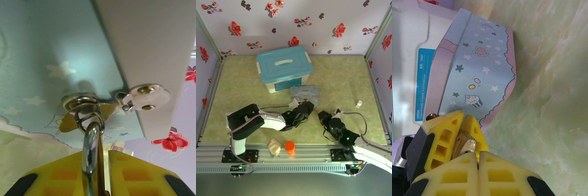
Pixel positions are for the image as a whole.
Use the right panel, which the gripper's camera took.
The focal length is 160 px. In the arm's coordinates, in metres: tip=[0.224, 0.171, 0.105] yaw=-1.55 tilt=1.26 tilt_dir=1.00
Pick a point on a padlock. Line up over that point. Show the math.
Padlock: pixel (466, 144)
Spot straight below the gripper: (587, 146)
Error right in the image ≈ -0.030 m
Error up in the image ≈ 0.005 m
Image right, in the arm's axes = (cos(yaw), sin(yaw)) = (cos(-1.55), sin(-1.55)) = (0.021, -1.000)
Image up, in the arm's axes = (-sin(yaw), cos(yaw)) = (1.000, 0.021)
Move = error right * image right + error up * image up = -0.030 * (0.021, -1.000) + 0.005 * (1.000, 0.021) = (0.004, 0.030) m
Goal = tip + move = (0.224, 0.171) + (0.004, 0.030) = (0.228, 0.201) m
Length of the move = sqrt(0.004^2 + 0.030^2) = 0.030 m
Already lined up (within 0.02 m)? 0.030 >= 0.02, so no
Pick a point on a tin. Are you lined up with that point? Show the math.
Tin: pixel (482, 69)
Spot straight below the gripper: (587, 146)
Error right in the image ≈ -0.036 m
Error up in the image ≈ 0.067 m
Image right, in the arm's axes = (cos(yaw), sin(yaw)) = (cos(-1.55), sin(-1.55)) = (0.021, -1.000)
Image up, in the arm's axes = (-sin(yaw), cos(yaw)) = (1.000, 0.021)
Move = error right * image right + error up * image up = -0.036 * (0.021, -1.000) + 0.067 * (1.000, 0.021) = (0.066, 0.037) m
Goal = tip + move = (0.224, 0.171) + (0.066, 0.037) = (0.290, 0.208) m
Length of the move = sqrt(0.066^2 + 0.037^2) = 0.076 m
Lined up (within 0.02 m)? 0.076 >= 0.02, so no
